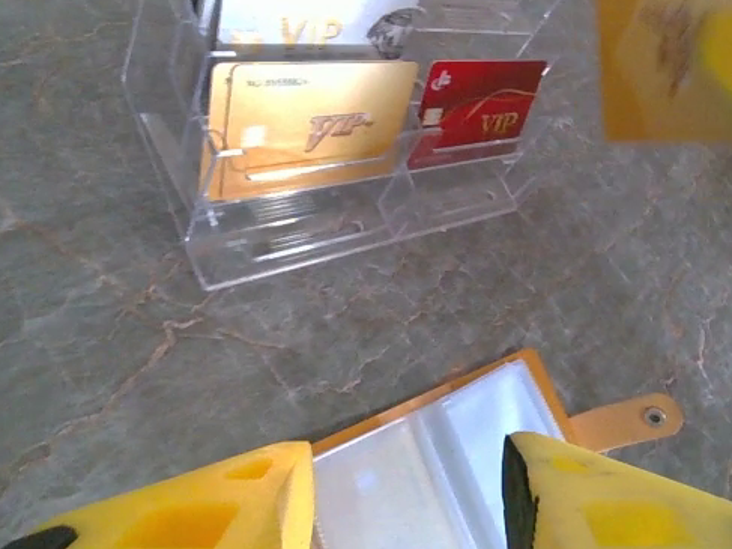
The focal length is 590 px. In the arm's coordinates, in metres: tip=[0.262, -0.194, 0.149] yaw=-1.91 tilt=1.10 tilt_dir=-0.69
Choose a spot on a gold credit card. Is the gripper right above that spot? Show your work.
Gold credit card: pixel (304, 124)
Spot straight below the gripper: (182, 536)
Error right in the picture ≈ 0.006 m
Error up in the picture ≈ 0.141 m
Picture right, in the arm's axes = (cos(yaw), sin(yaw)) = (cos(-1.91), sin(-1.91)) = (-0.333, -0.943)
Picture up, in the arm's axes = (-sin(yaw), cos(yaw)) = (0.943, -0.333)
Move = error right * picture right + error up * picture up = 0.006 * (-0.333, -0.943) + 0.141 * (0.943, -0.333) = (0.131, -0.053) m
Goal = tip + move = (0.262, -0.194) + (0.131, -0.053) = (0.393, -0.247) m
Length of the move = sqrt(0.131^2 + (-0.053)^2) = 0.141 m
Lined up (within 0.02 m)? 0.141 >= 0.02, so no
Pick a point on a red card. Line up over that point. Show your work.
Red card: pixel (477, 101)
Spot straight below the gripper: (182, 536)
Error right in the picture ≈ 0.092 m
Error up in the picture ≈ 0.194 m
Picture right, in the arm's axes = (cos(yaw), sin(yaw)) = (cos(-1.91), sin(-1.91)) = (-0.333, -0.943)
Picture up, in the arm's axes = (-sin(yaw), cos(yaw)) = (0.943, -0.333)
Move = error right * picture right + error up * picture up = 0.092 * (-0.333, -0.943) + 0.194 * (0.943, -0.333) = (0.152, -0.151) m
Goal = tip + move = (0.262, -0.194) + (0.152, -0.151) = (0.414, -0.345) m
Length of the move = sqrt(0.152^2 + (-0.151)^2) = 0.214 m
Lined up already (within 0.02 m)? 0.214 >= 0.02, so no
